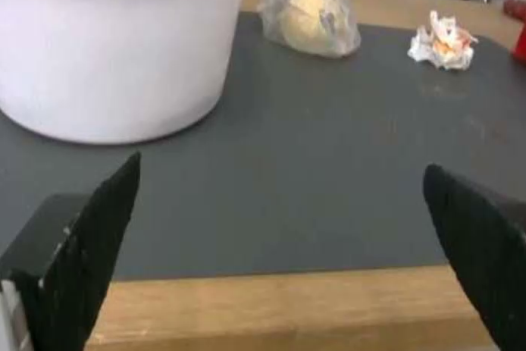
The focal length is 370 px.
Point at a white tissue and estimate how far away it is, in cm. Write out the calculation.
Position in the image: (443, 47)
Edge pixels: (436, 66), (452, 17)
Span in the image = √((452 - 436)² + (66 - 17)²) = 52 px
Actual span ≈ 6.6 cm
Depth = focal length × actual span / span in the image = 370 × 6.6 / 52 = 47.0 cm
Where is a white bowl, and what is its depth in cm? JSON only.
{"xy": [99, 14], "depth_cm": 20.1}
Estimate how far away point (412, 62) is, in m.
0.473
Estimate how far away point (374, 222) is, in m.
0.241
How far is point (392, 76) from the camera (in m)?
0.432
